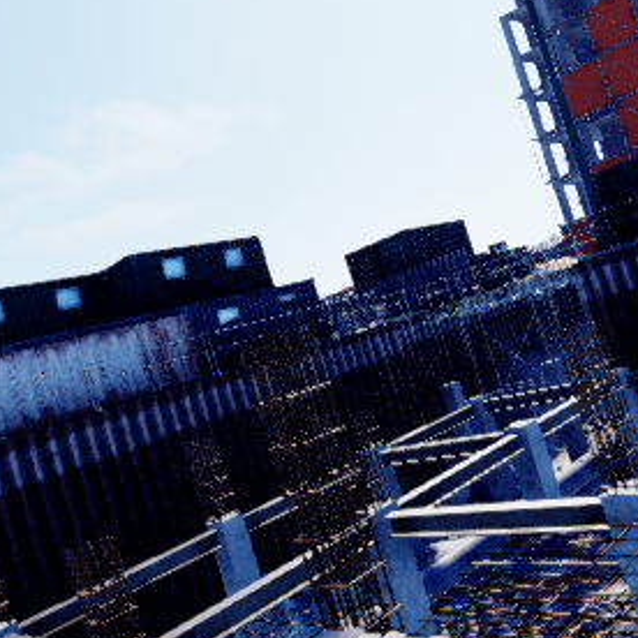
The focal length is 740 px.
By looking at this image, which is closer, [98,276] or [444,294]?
[98,276]

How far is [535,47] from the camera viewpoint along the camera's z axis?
63.9 meters

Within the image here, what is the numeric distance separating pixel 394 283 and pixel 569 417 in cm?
2627

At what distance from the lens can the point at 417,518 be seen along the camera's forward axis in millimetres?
12686

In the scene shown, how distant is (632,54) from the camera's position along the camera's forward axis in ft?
183

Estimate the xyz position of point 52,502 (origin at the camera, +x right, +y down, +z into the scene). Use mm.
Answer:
(-6581, 4556, 19307)

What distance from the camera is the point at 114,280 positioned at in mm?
28959

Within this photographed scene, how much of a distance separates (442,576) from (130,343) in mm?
12673

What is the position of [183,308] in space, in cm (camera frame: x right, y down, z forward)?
(-450, -41, 2576)

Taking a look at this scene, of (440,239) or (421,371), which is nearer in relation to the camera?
(421,371)

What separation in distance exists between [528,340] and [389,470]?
2345 centimetres

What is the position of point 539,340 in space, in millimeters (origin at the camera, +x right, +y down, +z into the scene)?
(12930, 1202, 41982)

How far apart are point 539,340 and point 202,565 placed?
87.8 ft

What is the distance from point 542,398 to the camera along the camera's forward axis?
21.9 m

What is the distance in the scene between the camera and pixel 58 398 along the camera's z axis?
2245 centimetres

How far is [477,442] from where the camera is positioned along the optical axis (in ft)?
58.2

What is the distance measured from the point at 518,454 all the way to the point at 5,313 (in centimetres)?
1894

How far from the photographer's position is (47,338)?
2267 cm

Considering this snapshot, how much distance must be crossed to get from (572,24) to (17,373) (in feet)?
182

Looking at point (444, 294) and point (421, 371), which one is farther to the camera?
point (444, 294)

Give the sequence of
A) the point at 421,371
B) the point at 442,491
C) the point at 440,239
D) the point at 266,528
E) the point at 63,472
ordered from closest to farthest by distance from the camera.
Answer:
the point at 442,491 < the point at 63,472 < the point at 266,528 < the point at 421,371 < the point at 440,239

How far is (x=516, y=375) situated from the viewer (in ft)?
127

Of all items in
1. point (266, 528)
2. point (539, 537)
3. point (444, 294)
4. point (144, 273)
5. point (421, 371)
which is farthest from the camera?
point (444, 294)
